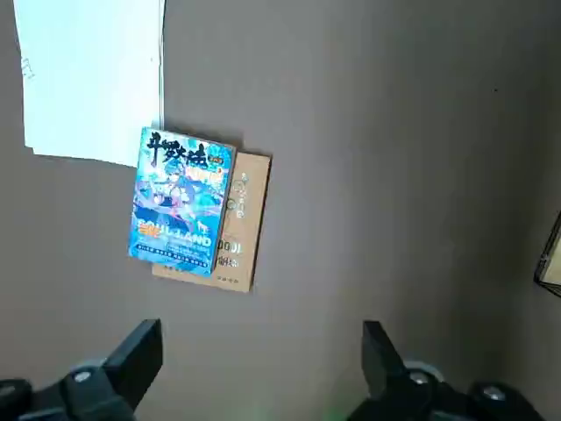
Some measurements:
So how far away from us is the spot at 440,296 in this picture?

57.8 centimeters

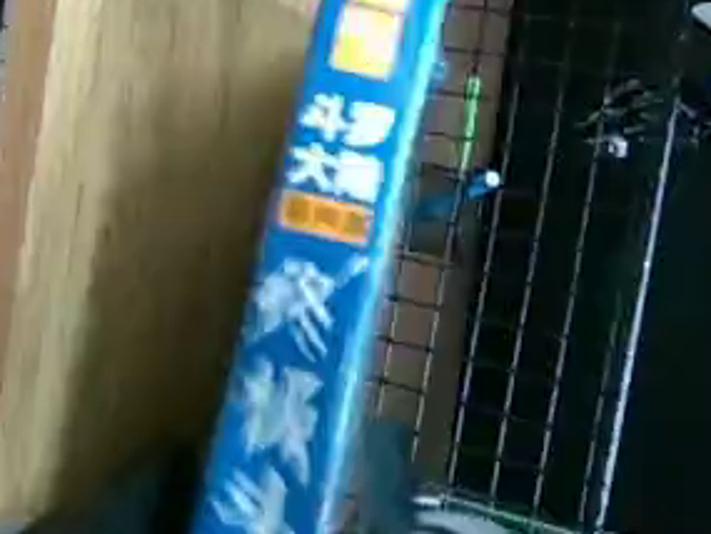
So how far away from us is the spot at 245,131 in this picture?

20.0 centimeters

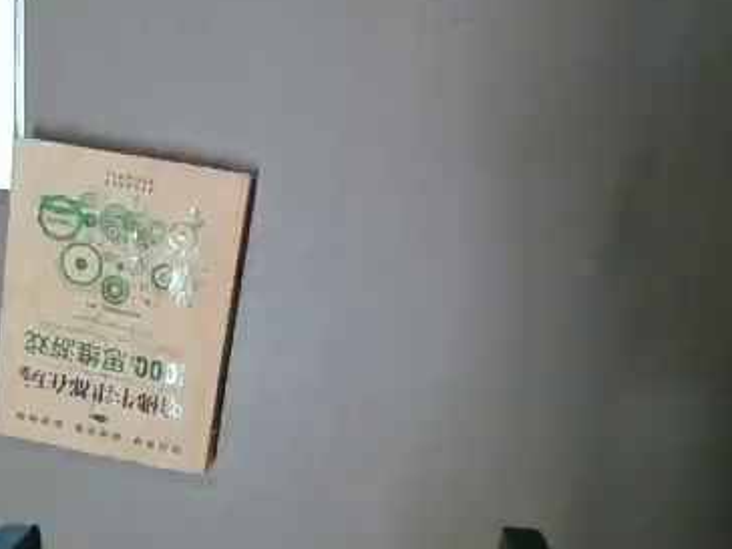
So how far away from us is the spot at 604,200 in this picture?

55.7 centimeters

